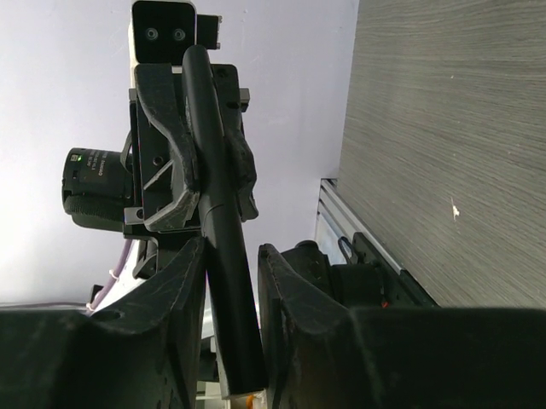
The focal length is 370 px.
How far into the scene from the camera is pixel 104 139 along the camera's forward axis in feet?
2.183

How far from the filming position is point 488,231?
0.321 meters

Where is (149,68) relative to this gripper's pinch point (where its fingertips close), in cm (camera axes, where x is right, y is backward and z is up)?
(-5.8, -6.7, 9.9)

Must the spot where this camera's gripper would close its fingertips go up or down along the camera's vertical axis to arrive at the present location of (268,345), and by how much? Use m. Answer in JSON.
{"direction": "down", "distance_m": 0.022}

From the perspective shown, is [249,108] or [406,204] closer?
[406,204]

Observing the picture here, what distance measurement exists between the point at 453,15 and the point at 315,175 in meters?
0.427

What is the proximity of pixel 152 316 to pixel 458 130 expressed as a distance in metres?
0.357

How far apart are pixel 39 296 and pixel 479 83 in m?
0.886

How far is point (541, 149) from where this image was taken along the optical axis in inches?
10.71

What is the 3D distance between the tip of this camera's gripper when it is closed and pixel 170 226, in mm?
63

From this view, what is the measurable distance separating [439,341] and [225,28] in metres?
0.675

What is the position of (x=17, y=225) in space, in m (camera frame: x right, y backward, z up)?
(-0.523, -0.707, -0.043)

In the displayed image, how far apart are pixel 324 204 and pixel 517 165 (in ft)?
1.549

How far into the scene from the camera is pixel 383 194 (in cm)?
50.6

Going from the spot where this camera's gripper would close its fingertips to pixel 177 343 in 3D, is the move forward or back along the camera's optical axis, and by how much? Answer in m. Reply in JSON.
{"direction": "back", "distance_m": 0.073}

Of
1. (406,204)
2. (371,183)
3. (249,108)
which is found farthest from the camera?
(249,108)

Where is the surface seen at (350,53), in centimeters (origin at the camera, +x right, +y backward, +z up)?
(13.7, -67.4, 27.2)

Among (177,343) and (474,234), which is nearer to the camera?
(177,343)

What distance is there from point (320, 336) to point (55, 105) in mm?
733

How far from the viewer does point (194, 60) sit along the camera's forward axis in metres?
0.168

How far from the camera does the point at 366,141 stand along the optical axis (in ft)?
1.836

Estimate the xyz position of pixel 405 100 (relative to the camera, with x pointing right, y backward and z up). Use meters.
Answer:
(0.154, -0.447, 0.122)

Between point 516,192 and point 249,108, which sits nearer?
point 516,192

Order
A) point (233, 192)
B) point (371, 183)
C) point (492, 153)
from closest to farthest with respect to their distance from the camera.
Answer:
point (233, 192), point (492, 153), point (371, 183)

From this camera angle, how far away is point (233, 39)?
24.92 inches

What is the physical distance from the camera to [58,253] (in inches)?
29.30

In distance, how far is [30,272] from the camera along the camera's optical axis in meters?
0.752
